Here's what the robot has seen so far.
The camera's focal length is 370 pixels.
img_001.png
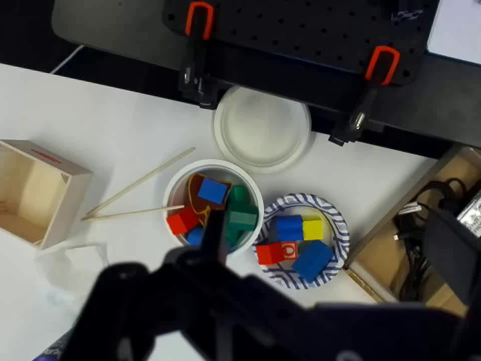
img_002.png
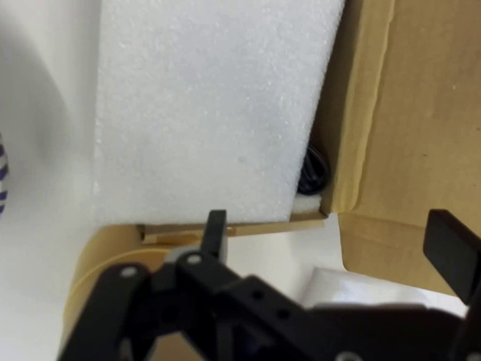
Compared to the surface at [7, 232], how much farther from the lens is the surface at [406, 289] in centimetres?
11.9 centimeters

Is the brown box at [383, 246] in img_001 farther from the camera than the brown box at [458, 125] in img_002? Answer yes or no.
Yes

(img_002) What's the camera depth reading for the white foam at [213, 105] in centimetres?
19.1 centimeters

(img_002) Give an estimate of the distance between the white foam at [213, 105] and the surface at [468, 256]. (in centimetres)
13.2 centimeters

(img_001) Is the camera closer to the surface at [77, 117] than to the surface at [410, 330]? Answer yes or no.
No

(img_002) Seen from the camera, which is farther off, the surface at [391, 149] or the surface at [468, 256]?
The surface at [391, 149]

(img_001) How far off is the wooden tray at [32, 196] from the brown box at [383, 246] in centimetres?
60.4 centimeters

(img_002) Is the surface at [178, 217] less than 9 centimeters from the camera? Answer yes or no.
No

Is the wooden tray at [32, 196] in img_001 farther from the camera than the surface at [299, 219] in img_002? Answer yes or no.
Yes

